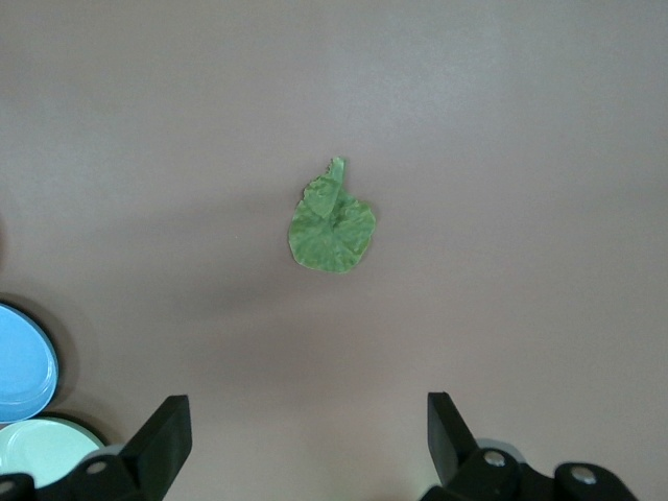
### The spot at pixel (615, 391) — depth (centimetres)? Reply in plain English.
Maybe 57.1 centimetres.

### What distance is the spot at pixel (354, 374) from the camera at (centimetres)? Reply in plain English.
It's about 57.9 centimetres away.

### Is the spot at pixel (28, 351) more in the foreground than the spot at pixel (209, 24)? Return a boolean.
false

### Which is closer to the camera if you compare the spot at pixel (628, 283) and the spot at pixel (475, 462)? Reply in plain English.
The spot at pixel (475, 462), by the look of it.

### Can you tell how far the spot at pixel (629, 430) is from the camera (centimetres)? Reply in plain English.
The depth is 58.8 centimetres.

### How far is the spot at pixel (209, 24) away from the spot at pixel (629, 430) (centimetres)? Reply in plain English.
About 78.9 centimetres apart.

